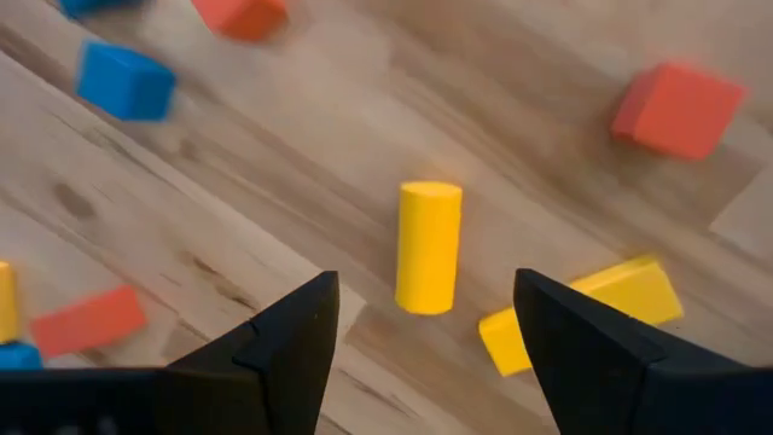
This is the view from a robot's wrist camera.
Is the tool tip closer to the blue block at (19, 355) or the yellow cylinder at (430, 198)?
The yellow cylinder
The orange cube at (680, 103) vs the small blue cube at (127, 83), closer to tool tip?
The orange cube
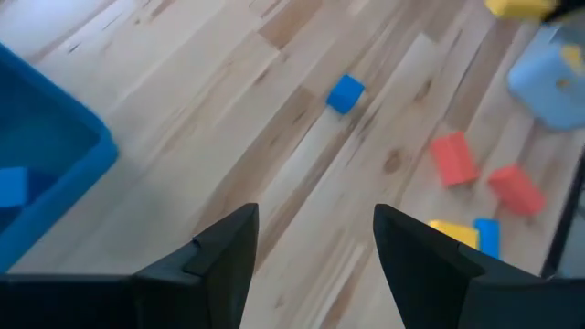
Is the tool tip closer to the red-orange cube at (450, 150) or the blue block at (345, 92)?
The blue block
